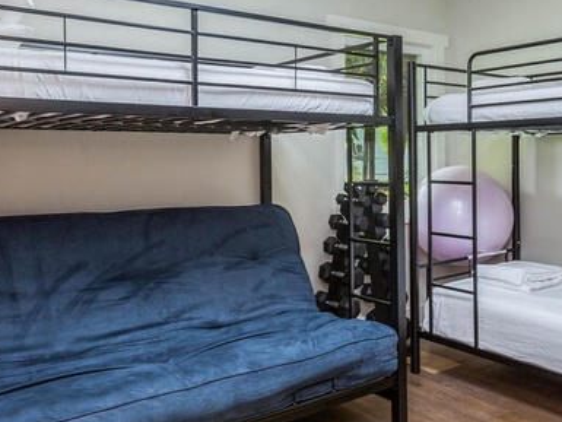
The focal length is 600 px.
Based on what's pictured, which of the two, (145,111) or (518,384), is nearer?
(145,111)

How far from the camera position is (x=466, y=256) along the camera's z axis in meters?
3.53

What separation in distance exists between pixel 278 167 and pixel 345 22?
40.9 inches

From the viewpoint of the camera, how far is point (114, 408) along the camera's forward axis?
1.93 meters

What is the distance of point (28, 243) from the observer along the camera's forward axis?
8.08 feet

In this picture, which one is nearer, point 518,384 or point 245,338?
point 245,338

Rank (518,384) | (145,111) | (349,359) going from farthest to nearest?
(518,384), (349,359), (145,111)

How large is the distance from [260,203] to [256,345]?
1.06m

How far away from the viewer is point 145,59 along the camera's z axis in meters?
2.07

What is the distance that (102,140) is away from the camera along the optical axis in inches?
112

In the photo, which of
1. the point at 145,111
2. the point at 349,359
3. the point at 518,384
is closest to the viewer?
the point at 145,111

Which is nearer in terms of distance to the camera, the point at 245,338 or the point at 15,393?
the point at 15,393

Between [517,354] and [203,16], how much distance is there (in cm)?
227

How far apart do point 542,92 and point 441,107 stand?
0.55 m

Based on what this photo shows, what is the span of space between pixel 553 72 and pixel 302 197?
1690 mm

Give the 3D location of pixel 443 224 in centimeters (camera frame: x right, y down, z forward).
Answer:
(96, 6, 357)

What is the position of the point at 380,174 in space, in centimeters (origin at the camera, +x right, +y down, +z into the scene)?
(65, -25, 387)

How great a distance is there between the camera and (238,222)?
3.01m

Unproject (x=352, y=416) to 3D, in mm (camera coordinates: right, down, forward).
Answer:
(330, 920, 2842)

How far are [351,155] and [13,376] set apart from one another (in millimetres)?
2052

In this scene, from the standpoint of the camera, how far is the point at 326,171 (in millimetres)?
3669

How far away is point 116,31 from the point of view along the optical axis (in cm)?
284

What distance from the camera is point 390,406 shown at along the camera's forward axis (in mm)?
2938
